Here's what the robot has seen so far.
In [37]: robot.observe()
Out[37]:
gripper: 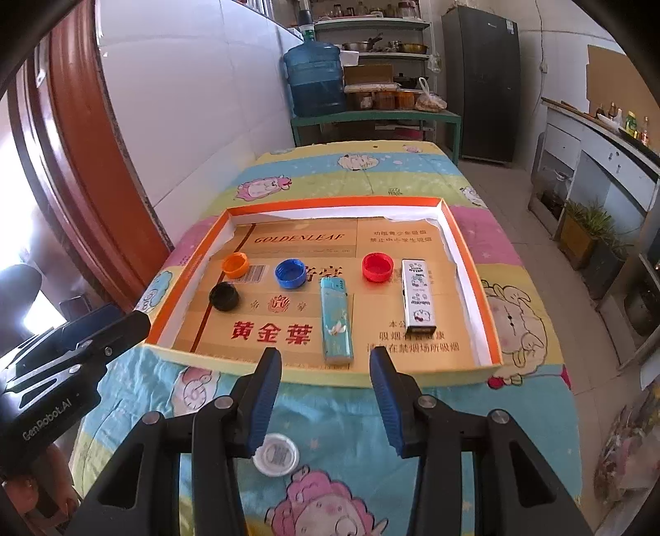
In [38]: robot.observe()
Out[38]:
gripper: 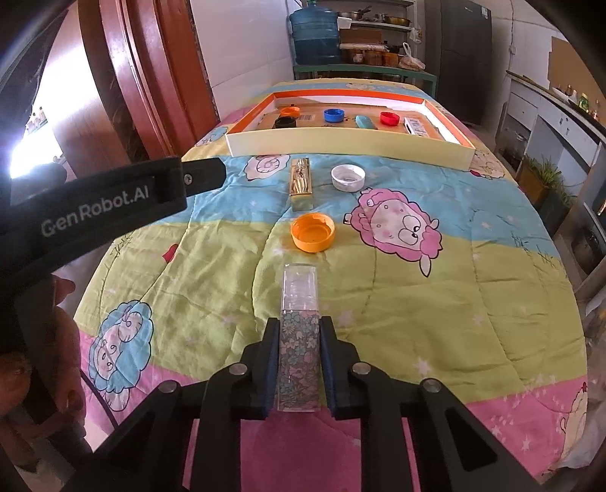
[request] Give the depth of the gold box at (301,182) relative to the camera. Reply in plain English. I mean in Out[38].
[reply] 0.187m.
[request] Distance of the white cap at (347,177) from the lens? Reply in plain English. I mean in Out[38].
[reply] Somewhere near 0.204m.
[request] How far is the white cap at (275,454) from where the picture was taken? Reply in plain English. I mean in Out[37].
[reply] 0.146m.
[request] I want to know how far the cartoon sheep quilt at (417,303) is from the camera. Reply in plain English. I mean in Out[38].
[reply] That's 0.130m.
